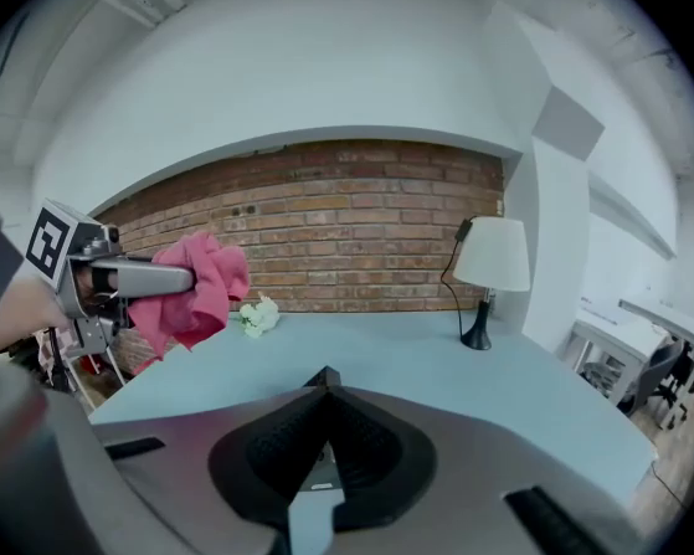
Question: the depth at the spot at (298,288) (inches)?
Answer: approximately 29.1 in

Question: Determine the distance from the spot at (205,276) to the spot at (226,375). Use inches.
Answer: approximately 14.4 in

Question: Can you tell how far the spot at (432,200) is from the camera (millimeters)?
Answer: approximately 672 mm

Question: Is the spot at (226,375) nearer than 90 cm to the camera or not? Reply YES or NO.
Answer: YES

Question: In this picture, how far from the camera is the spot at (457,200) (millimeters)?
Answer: approximately 669 mm

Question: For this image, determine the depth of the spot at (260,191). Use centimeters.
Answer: approximately 65.8 cm

